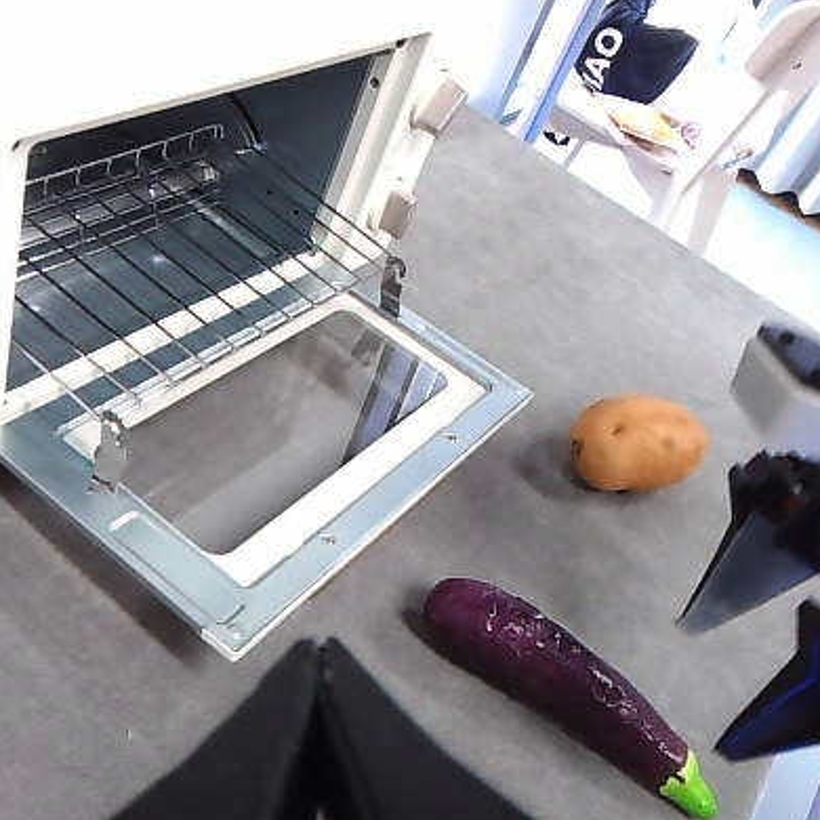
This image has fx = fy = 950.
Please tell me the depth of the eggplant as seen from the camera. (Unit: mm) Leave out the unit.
470
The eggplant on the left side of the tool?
No
